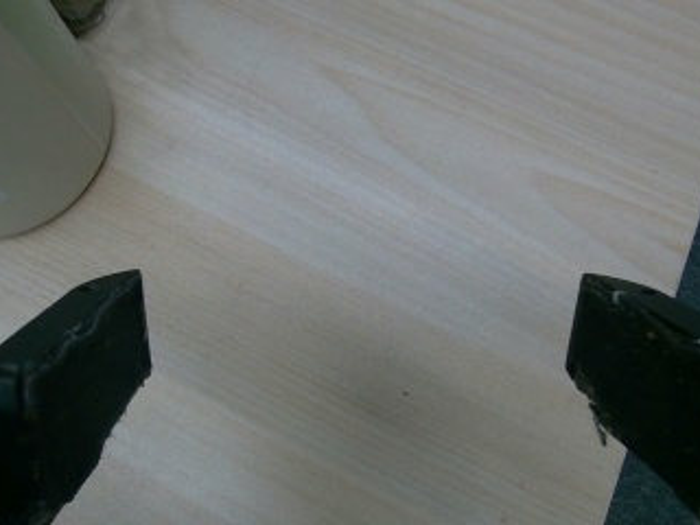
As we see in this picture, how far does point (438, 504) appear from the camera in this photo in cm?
14.6

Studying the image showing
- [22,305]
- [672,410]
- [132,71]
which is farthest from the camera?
[132,71]

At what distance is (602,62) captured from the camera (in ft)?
0.616

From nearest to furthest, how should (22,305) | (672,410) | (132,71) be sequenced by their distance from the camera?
(672,410) < (22,305) < (132,71)

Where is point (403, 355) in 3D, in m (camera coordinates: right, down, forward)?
(0.017, 0.030, 0.156)

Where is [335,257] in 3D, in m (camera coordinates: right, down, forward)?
(-0.005, -0.002, 0.161)

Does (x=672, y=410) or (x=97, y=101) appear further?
(x=97, y=101)

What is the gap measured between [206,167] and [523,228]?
113 mm

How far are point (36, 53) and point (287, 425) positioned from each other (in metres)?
0.126

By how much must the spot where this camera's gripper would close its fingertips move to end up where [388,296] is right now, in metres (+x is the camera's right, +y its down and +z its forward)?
(0.012, 0.005, 0.047)

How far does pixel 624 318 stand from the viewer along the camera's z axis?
0.258 feet

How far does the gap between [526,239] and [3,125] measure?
0.160 metres

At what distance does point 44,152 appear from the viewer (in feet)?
0.428

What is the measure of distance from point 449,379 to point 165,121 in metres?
0.134

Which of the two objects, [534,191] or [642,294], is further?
[534,191]

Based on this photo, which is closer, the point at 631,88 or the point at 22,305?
the point at 22,305

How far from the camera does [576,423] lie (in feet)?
0.509

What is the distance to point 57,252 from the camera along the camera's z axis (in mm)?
154

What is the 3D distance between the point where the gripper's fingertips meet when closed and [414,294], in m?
0.052

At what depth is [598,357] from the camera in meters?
0.085

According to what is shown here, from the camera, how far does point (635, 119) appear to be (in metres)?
0.183

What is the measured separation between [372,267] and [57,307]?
0.341 ft

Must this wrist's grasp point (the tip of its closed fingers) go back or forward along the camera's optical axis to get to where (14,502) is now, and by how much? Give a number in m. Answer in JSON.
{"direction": "back", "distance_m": 0.054}

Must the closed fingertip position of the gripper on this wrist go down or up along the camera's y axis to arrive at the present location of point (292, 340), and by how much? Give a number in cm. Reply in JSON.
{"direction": "down", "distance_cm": 1.9}

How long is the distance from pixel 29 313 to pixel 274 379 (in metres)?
0.083

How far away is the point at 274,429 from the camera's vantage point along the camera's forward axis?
147 mm

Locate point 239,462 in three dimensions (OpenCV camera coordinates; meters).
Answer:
(-0.034, 0.061, 0.143)
